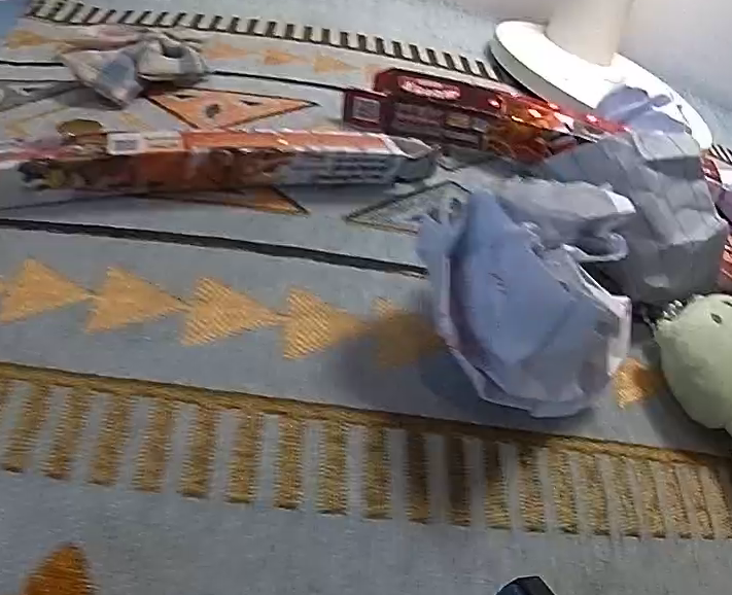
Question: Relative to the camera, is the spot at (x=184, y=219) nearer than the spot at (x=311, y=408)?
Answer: No.

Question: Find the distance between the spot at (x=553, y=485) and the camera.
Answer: 160mm.

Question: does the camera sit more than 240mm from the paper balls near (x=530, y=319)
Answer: No.

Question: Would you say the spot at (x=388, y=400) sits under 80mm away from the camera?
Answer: No.

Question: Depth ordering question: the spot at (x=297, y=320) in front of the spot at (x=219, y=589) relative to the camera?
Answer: No.

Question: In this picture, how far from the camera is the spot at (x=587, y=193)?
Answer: 176mm.

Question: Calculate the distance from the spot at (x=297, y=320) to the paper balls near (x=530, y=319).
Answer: 67mm.

